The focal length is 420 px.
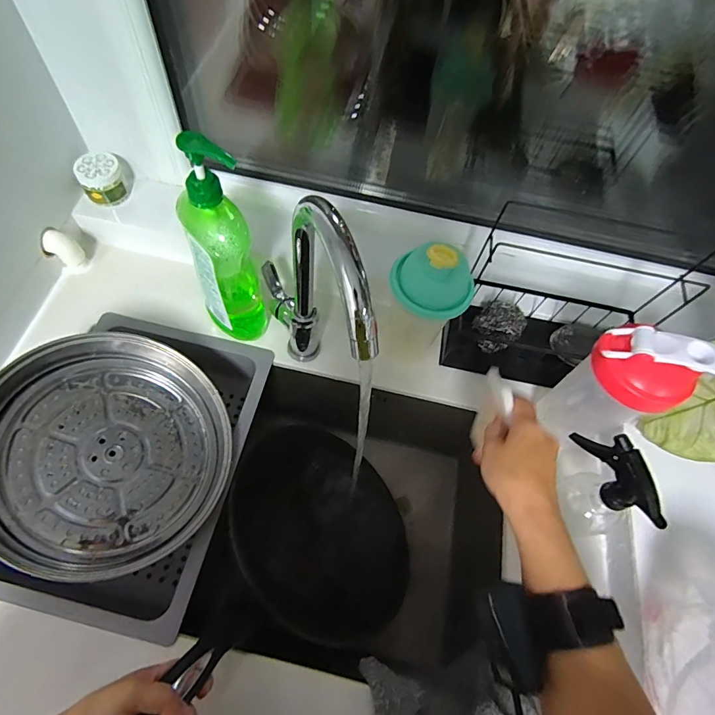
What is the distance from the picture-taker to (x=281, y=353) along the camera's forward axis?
62.1 centimetres

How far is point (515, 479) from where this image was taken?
1.163 feet

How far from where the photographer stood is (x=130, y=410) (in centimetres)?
52.6

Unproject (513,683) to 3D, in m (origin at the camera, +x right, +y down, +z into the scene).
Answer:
(0.108, 0.228, 0.293)

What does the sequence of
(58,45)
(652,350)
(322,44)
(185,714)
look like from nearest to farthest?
(185,714) → (652,350) → (58,45) → (322,44)

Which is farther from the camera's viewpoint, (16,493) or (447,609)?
(447,609)

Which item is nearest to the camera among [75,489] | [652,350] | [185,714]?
[185,714]

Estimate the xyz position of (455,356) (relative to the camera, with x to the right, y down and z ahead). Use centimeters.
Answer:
(14.2, -0.1, 62.9)

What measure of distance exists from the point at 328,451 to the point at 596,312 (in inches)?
18.21

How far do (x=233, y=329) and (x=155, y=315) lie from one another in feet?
0.459

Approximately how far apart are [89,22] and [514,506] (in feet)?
2.335

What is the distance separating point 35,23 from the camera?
0.512 meters

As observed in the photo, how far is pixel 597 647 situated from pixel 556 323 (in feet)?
1.452

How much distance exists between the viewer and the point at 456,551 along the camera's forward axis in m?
0.687

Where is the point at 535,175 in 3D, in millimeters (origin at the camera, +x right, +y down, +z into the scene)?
(302, -310, 755)

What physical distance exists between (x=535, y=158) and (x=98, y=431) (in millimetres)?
823

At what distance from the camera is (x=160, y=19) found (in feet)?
1.670

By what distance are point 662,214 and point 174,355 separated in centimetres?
83.8

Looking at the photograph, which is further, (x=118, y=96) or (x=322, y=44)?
(x=322, y=44)

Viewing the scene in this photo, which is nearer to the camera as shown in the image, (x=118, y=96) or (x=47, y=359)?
(x=47, y=359)

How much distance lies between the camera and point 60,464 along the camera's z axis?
0.468 m

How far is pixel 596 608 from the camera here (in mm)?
310

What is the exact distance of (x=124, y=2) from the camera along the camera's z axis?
0.476 m
